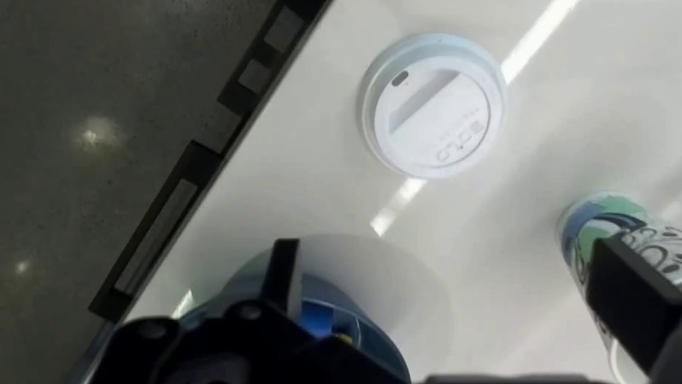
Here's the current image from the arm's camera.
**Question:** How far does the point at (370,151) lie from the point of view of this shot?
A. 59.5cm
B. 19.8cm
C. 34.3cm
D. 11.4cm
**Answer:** C

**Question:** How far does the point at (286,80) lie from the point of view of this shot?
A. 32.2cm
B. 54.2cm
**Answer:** A

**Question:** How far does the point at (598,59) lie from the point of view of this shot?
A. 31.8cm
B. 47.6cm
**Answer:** A

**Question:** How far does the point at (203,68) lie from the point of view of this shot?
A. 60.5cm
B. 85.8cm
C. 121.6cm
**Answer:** C

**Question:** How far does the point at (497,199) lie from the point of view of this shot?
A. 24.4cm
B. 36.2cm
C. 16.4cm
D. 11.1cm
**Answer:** B

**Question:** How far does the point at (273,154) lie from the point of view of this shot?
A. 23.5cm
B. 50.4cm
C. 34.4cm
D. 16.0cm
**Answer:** C

